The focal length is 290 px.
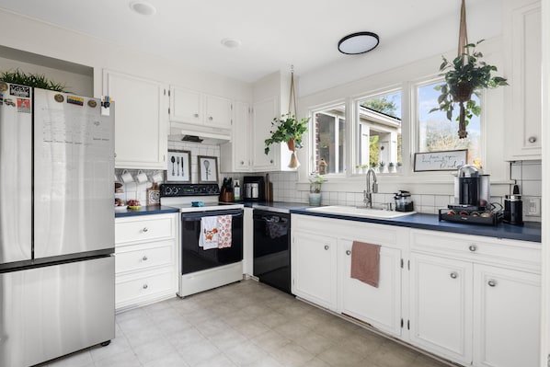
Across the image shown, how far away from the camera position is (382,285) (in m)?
2.15

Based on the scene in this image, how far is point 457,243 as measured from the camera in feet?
5.80

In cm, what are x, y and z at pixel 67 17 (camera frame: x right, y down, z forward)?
(-168, -134, 228)

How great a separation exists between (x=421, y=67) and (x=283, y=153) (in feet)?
5.43

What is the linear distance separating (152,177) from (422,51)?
299 cm

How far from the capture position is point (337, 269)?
2.45 m

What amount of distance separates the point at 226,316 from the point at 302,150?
205 cm

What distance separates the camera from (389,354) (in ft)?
6.45

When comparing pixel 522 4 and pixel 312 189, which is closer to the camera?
pixel 522 4

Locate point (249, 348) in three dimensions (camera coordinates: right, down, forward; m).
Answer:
(-0.18, 1.17, 2.04)

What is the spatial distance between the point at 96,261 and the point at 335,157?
2566 millimetres

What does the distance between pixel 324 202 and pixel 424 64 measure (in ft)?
5.45

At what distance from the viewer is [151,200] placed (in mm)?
3217

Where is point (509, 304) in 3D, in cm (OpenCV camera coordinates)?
(128, 66, 159)

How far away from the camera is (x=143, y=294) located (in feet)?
8.77

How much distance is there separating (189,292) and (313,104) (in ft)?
8.24

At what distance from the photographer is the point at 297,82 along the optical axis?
3.62m

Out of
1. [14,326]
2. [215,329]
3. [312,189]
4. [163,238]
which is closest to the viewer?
[14,326]

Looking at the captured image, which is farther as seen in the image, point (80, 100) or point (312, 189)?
point (312, 189)

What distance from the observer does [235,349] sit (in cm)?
202

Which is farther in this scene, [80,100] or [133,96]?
[133,96]

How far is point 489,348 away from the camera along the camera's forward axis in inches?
65.5

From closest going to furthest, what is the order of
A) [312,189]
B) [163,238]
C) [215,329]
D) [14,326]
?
[14,326], [215,329], [163,238], [312,189]
